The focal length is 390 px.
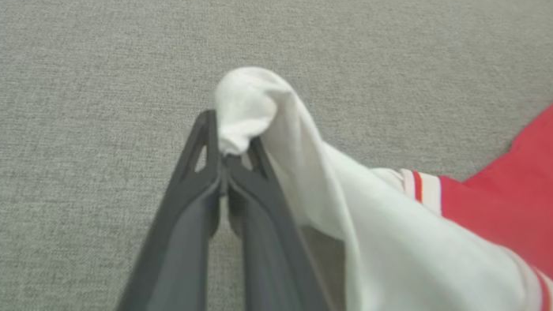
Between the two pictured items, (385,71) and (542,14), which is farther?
(542,14)

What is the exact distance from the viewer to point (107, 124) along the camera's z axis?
17.5 centimetres

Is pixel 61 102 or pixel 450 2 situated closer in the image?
pixel 61 102

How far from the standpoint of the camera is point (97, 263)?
140 mm

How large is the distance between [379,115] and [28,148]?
17.8cm

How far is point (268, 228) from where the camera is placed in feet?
0.238

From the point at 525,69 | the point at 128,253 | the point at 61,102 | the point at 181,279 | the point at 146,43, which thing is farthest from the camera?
the point at 525,69

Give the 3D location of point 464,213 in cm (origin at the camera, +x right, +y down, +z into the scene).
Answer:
(7.7, 2.3, 18.1)

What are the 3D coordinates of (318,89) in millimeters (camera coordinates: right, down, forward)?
(24, -38, 223)

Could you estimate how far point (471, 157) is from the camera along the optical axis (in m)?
0.216

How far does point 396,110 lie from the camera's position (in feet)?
0.740

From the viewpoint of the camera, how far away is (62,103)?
0.577 ft

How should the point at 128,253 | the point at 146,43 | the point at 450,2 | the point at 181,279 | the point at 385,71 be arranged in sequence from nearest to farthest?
the point at 181,279 < the point at 128,253 < the point at 146,43 < the point at 385,71 < the point at 450,2

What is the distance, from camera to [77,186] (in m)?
0.154

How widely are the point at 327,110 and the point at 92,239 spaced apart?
0.133 meters

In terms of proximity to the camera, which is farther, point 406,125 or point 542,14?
point 542,14

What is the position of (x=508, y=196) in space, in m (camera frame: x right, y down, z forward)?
(0.107, 0.018, 0.202)

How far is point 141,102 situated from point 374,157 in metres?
0.119

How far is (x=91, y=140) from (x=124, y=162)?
0.020 metres

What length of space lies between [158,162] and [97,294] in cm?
5.8

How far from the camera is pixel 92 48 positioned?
203mm

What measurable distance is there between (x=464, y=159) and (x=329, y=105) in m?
0.071

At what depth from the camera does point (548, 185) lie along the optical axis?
0.215 meters
